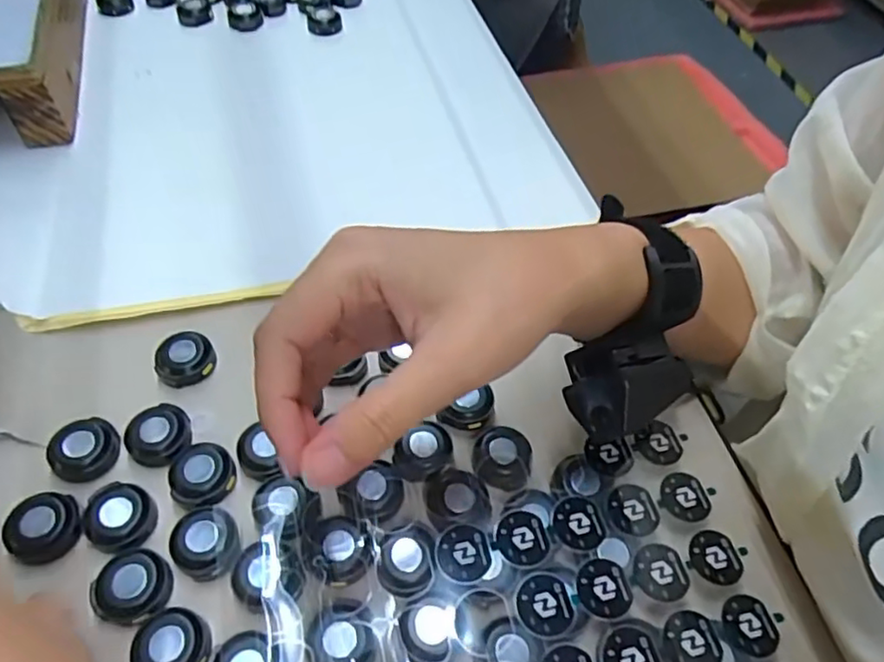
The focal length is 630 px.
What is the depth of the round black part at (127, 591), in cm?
26.8
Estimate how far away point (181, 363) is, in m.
0.33
